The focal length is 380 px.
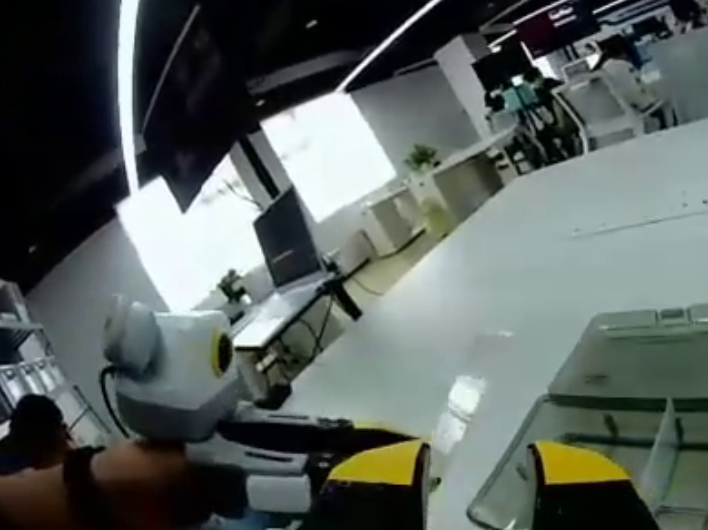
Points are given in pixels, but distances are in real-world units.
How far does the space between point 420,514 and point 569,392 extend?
24.6 centimetres

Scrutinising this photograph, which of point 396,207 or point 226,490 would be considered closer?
point 226,490

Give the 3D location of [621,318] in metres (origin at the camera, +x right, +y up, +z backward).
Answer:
(0.246, -0.052, -0.290)

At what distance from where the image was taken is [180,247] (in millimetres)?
4179

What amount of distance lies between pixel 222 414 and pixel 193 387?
0.038m

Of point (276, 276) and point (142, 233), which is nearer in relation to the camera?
point (276, 276)

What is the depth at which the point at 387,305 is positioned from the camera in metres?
0.856

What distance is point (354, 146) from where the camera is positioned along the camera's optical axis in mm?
5392

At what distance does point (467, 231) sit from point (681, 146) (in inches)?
24.07

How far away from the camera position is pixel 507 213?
938mm

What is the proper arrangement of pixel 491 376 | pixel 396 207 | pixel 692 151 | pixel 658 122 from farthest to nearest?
pixel 396 207 > pixel 658 122 > pixel 692 151 > pixel 491 376

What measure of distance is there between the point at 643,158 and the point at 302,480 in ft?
3.055

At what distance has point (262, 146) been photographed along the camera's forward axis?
4.950 m

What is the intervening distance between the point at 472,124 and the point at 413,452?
6.414 m

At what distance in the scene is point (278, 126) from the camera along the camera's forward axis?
5.080m

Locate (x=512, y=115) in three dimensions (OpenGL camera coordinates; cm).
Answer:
(172.4, 174.3, -383.8)

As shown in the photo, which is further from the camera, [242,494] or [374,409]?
[374,409]

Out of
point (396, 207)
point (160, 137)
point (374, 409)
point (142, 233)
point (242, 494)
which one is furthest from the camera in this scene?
point (396, 207)

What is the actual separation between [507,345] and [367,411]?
213 mm

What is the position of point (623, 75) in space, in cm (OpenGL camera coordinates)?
(143.0, 111.7, -155.5)

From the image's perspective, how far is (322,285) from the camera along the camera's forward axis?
2.992 ft

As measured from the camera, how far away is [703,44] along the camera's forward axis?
623mm

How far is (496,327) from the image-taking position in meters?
0.485
